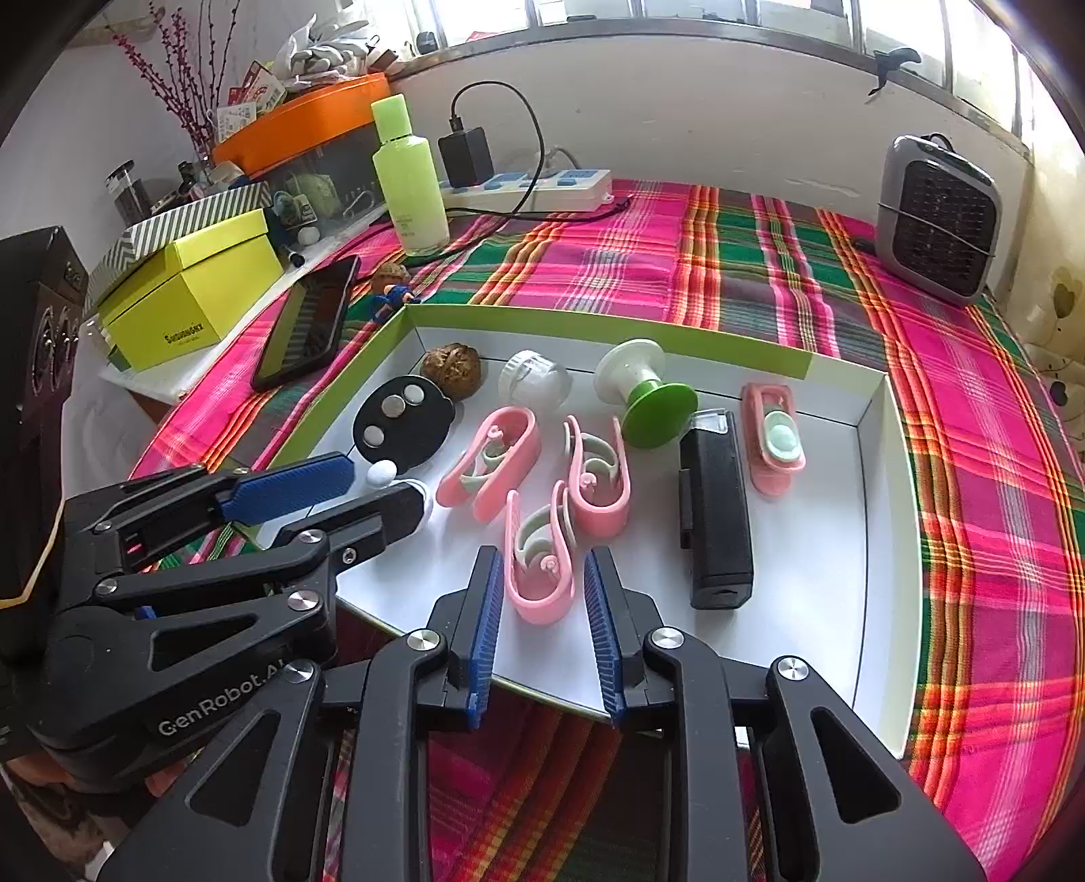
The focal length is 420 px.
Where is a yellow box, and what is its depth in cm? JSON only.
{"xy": [205, 277], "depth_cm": 30.4}
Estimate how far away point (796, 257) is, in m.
0.259
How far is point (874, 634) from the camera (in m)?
0.098
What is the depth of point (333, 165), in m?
0.413
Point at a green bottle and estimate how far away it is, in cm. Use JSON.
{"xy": [405, 160], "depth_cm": 26.9}
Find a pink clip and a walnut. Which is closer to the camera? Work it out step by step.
Pink clip: pixel (506, 442), depth ≈ 16.9 cm
Walnut: pixel (454, 366), depth ≈ 18.9 cm
Comparison: 16.9 < 18.9
Closer: pink clip
